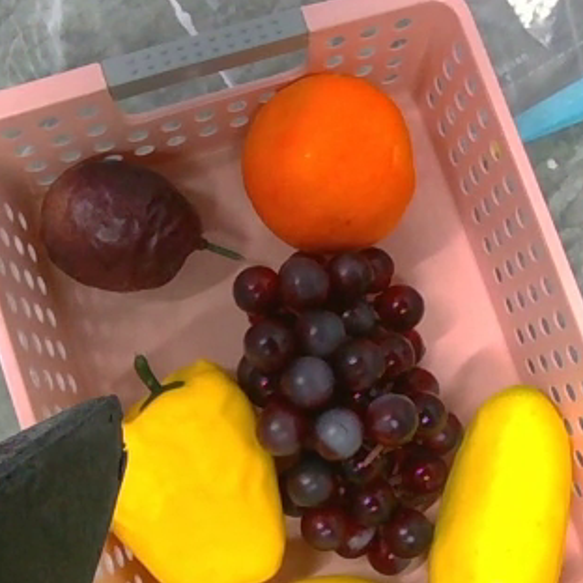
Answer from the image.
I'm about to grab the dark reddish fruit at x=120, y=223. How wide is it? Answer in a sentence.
For the dark reddish fruit at x=120, y=223, the width is 60 mm.
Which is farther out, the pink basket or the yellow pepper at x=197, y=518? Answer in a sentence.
Of the pink basket and the yellow pepper at x=197, y=518, the one sitting further away is the pink basket.
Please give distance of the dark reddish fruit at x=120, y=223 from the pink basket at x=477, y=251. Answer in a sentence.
A string stretched from the dark reddish fruit at x=120, y=223 to the pink basket at x=477, y=251 would measure 164 mm.
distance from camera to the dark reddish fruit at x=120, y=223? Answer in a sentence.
From the lens, the dark reddish fruit at x=120, y=223 is about 324 mm away.
